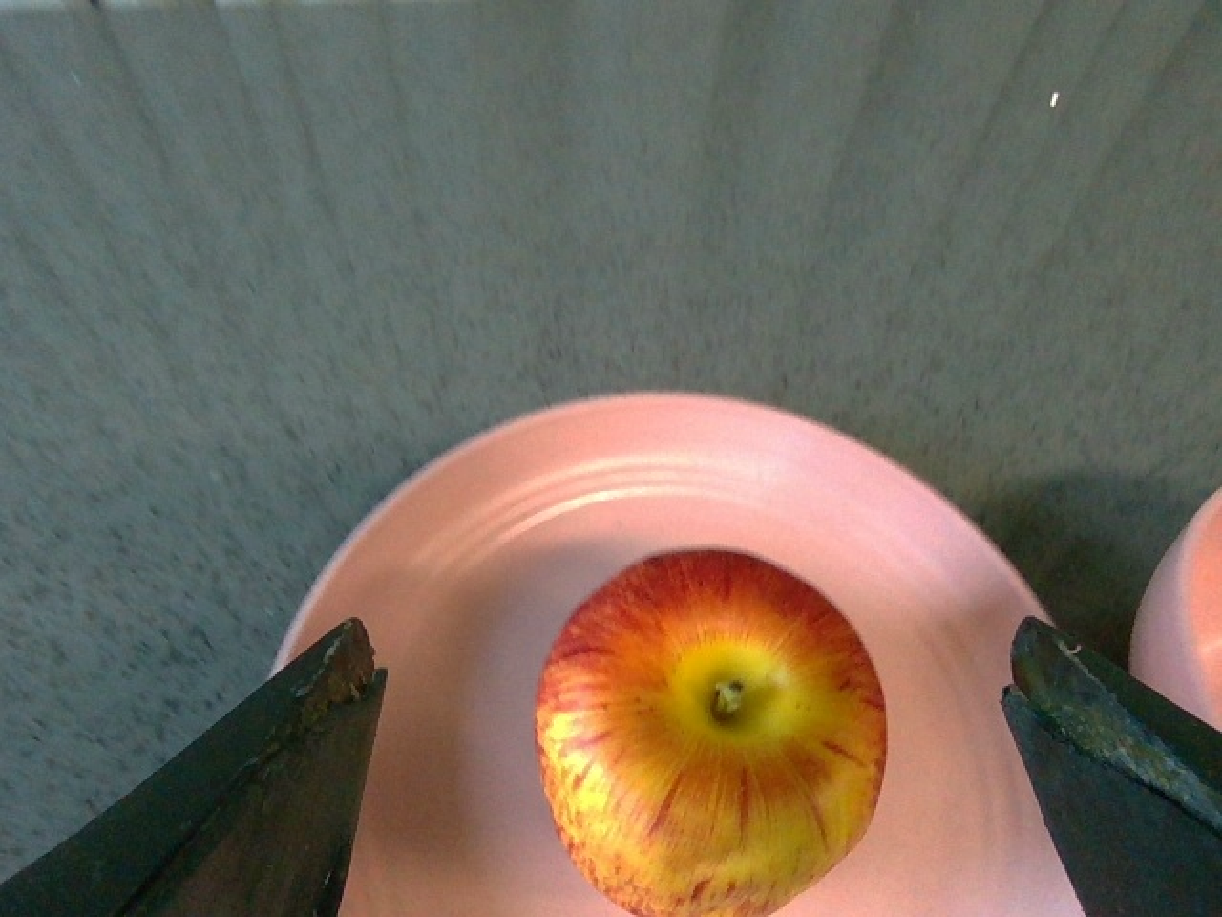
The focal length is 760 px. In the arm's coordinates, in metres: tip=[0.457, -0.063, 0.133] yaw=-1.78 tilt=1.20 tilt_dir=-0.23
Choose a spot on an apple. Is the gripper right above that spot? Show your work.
Apple: pixel (711, 730)
Going straight down, the gripper lands at: (647, 731)
Gap right in the picture ≈ 0.011 m
Gap up in the picture ≈ 0.001 m
Picture right, in the arm's axes = (cos(yaw), sin(yaw)) = (cos(-1.78), sin(-1.78)) = (-0.208, -0.978)
Picture up, in the arm's axes = (-sin(yaw), cos(yaw)) = (0.978, -0.208)
Move = gap right × picture right + gap up × picture up = 0.011 × (-0.208, -0.978) + 0.001 × (0.978, -0.208) = (-0.001, -0.011) m
Goal = tip + move = (0.457, -0.063) + (-0.001, -0.011) = (0.456, -0.074) m
Distance to move = √((-0.001)² + (-0.011)²) = 0.011 m
Lined up (within 0.02 m)? 0.011 < 0.02, so yes
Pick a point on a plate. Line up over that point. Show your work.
Plate: pixel (575, 497)
Going straight down, the gripper lands at: (647, 731)
Gap right in the picture ≈ -0.015 m
Gap up in the picture ≈ 0.088 m
Picture right, in the arm's axes = (cos(yaw), sin(yaw)) = (cos(-1.78), sin(-1.78)) = (-0.208, -0.978)
Picture up, in the arm's axes = (-sin(yaw), cos(yaw)) = (0.978, -0.208)
Move = gap right × picture right + gap up × picture up = -0.015 × (-0.208, -0.978) + 0.088 × (0.978, -0.208) = (0.089, -0.004) m
Goal = tip + move = (0.457, -0.063) + (0.089, -0.004) = (0.546, -0.067) m
Distance to move = √(0.089² + (-0.004)²) = 0.089 m
Lined up already (within 0.02 m)? 0.089 ≥ 0.02, so no
